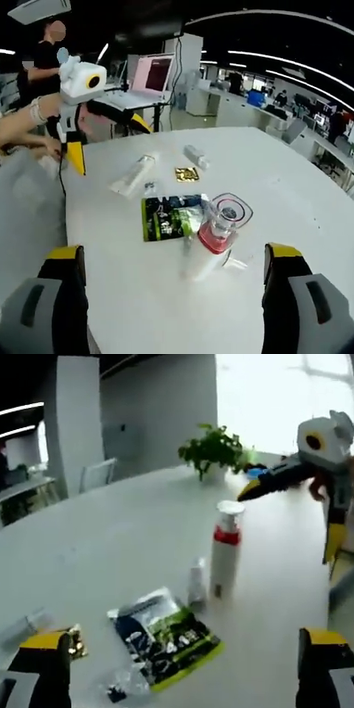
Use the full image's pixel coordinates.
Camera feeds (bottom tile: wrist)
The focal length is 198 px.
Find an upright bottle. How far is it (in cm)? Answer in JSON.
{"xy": [225, 548], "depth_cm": 26.5}
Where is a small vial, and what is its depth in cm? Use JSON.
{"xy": [198, 582], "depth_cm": 33.0}
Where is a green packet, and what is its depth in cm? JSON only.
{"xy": [166, 638], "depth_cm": 26.3}
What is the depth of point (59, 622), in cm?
27.9
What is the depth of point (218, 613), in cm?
30.3
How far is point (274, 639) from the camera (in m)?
0.25
